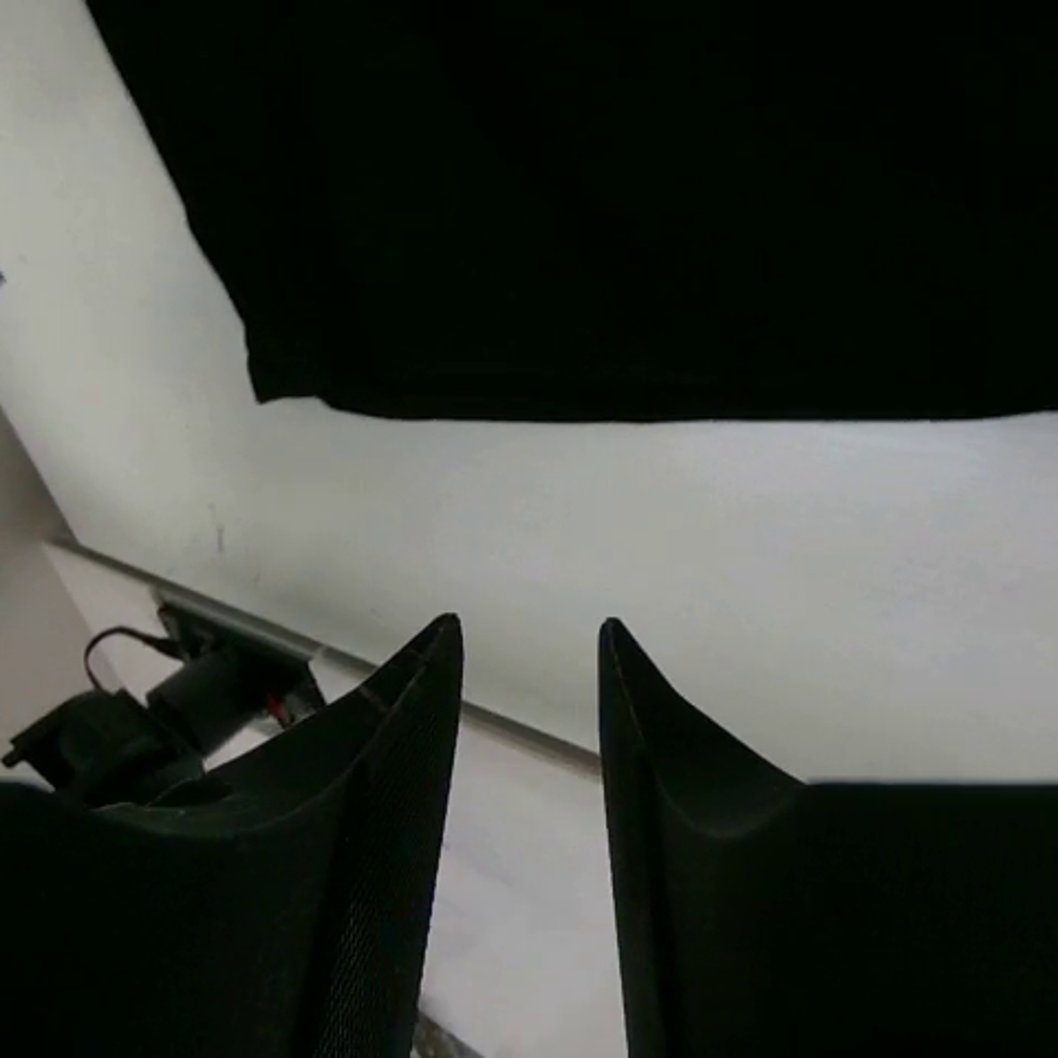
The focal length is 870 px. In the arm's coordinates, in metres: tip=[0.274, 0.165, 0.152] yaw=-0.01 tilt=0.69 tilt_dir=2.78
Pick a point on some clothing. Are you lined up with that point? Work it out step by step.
Clothing: pixel (697, 199)
Spot straight below the gripper: (826, 373)
Error right in the picture ≈ -0.040 m
Error up in the picture ≈ 0.038 m
Picture right, in the arm's axes = (cos(yaw), sin(yaw)) = (cos(-0.01), sin(-0.01)) = (1.000, -0.010)
Picture up, in the arm's axes = (-sin(yaw), cos(yaw)) = (0.010, 1.000)
Move = error right × picture right + error up × picture up = -0.040 × (1.000, -0.010) + 0.038 × (0.010, 1.000) = (-0.040, 0.038) m
Goal = tip + move = (0.274, 0.165) + (-0.040, 0.038) = (0.234, 0.203) m
Length of the move = √((-0.040)² + 0.038²) = 0.055 m
Lined up (within 0.02 m)? 0.055 ≥ 0.02, so no
